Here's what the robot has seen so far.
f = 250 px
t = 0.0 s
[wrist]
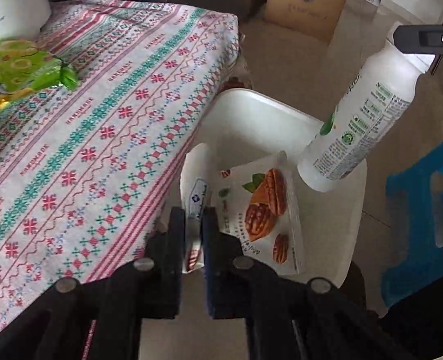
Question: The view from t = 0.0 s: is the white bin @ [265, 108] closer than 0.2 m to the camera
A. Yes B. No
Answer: B. No

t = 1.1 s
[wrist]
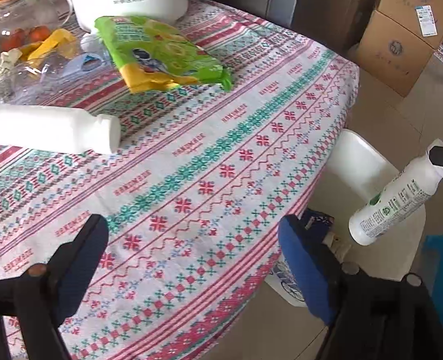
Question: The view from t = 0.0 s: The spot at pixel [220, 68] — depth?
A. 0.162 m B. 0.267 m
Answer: B. 0.267 m

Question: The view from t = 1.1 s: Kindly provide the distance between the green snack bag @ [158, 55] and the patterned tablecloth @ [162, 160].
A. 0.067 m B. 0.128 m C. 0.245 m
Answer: B. 0.128 m

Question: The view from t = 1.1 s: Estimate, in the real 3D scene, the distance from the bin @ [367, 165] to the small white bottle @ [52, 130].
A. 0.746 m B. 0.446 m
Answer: B. 0.446 m

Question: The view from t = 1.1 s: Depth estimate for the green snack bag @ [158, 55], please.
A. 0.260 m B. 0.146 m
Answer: A. 0.260 m

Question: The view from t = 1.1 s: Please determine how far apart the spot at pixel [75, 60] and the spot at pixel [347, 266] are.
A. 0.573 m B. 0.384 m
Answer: B. 0.384 m

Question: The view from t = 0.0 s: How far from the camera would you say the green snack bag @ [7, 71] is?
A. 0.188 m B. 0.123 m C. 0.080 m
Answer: A. 0.188 m

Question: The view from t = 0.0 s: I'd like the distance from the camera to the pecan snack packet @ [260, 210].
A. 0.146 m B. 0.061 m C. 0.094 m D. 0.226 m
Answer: A. 0.146 m

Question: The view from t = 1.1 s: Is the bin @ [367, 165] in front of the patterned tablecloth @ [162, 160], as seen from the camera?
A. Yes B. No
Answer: B. No

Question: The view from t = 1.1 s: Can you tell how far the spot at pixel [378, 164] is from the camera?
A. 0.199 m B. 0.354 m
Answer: B. 0.354 m

